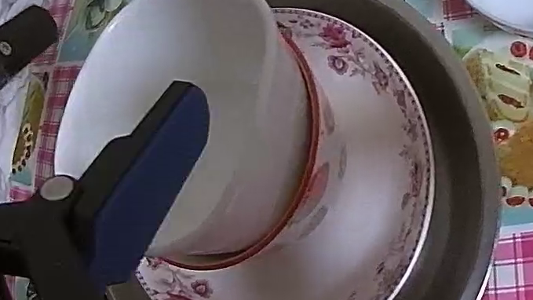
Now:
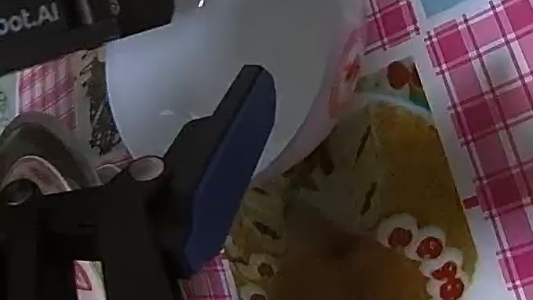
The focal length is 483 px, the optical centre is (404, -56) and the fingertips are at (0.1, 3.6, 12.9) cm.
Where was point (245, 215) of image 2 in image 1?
[490, 89]
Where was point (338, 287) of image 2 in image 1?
out of view
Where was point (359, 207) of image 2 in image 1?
out of view
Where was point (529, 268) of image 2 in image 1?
out of view
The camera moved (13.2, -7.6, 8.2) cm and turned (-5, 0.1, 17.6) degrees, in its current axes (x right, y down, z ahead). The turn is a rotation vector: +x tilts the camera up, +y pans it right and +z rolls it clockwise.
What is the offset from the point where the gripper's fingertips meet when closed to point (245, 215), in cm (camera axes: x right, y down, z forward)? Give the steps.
In image 1: (490, 89)
Lens distortion: too large to triangulate
Depth: about 17.4 cm
Right of the camera: about -6.8 cm
Down from the camera: about 11.5 cm
From the fingertips = (right, down, depth) - fingertips = (-6.8, 11.5, 17.4) - (0.1, 3.6, 12.9) = (-6.9, 7.9, 4.5) cm
Between the fingers? no
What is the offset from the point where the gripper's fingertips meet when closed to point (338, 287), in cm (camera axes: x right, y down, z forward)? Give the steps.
In image 1: out of view, so can't triangulate
Depth: about 14.6 cm
Right of the camera: about -2.4 cm
Down from the camera: about 12.8 cm
From the fingertips = (right, down, depth) - fingertips = (-2.4, 12.8, 14.6) - (0.1, 3.6, 12.9) = (-2.5, 9.2, 1.7) cm
Between the fingers? no
